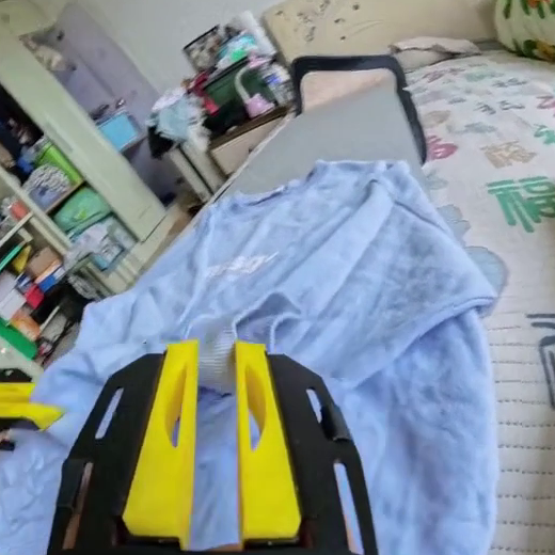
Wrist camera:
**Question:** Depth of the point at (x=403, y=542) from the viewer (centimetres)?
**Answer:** 9.5 cm.

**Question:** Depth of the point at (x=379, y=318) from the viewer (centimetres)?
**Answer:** 20.2 cm.

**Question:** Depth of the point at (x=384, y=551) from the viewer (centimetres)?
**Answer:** 9.5 cm.

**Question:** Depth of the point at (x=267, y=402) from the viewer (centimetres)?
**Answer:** 8.3 cm.

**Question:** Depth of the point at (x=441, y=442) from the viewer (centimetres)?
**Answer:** 12.3 cm.

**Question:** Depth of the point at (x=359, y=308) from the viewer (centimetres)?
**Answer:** 21.9 cm.

